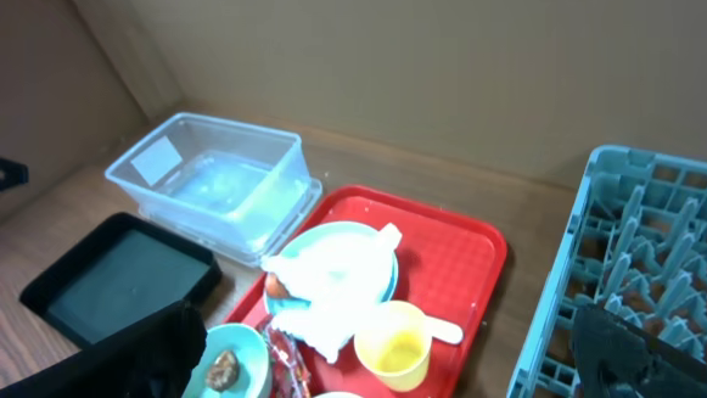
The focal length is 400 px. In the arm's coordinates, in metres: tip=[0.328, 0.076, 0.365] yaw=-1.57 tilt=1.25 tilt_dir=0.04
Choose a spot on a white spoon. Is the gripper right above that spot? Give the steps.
White spoon: pixel (444, 328)
Going straight down, the gripper lands: below the picture
Gap right in the picture ≈ 0.019 m
Gap up in the picture ≈ 0.172 m
Picture right, in the arm's axes = (cos(yaw), sin(yaw)) = (cos(-1.57), sin(-1.57)) = (0.001, -1.000)
Picture up, in the arm's axes = (-sin(yaw), cos(yaw)) = (1.000, 0.001)
Move = gap right * picture right + gap up * picture up = 0.019 * (0.001, -1.000) + 0.172 * (1.000, 0.001) = (0.172, -0.019) m
Goal = tip + move = (0.328, 0.076) + (0.172, -0.019) = (0.500, 0.057) m
Length of the move = sqrt(0.172^2 + (-0.019)^2) = 0.173 m
Lined up (within 0.02 m)? 0.173 >= 0.02, so no
